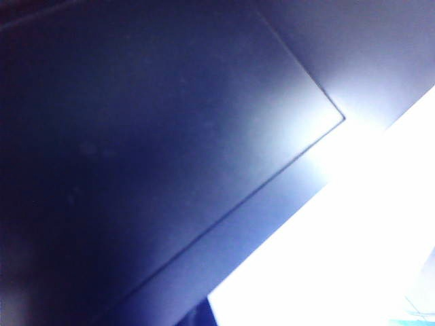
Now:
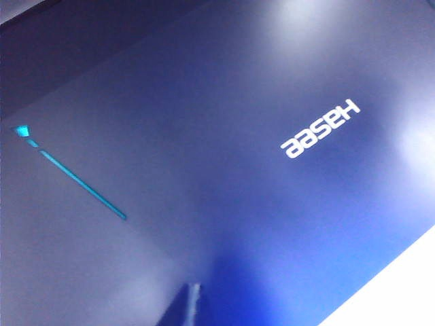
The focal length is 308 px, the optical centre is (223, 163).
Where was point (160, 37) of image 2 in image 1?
out of view
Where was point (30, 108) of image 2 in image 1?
out of view
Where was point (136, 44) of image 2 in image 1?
out of view
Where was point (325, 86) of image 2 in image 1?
out of view
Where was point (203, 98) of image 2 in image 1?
out of view
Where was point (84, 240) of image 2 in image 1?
out of view
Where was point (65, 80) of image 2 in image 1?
out of view
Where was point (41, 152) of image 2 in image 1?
out of view
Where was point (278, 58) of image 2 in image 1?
out of view
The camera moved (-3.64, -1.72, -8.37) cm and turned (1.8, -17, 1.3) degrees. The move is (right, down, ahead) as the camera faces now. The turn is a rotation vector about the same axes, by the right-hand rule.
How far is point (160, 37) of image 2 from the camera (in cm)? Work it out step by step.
Same point in image 1: out of view, so can't triangulate
Depth ≈ 19.0 cm
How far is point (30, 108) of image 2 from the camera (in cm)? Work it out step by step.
Same point in image 1: out of view, so can't triangulate
Depth ≈ 17.6 cm
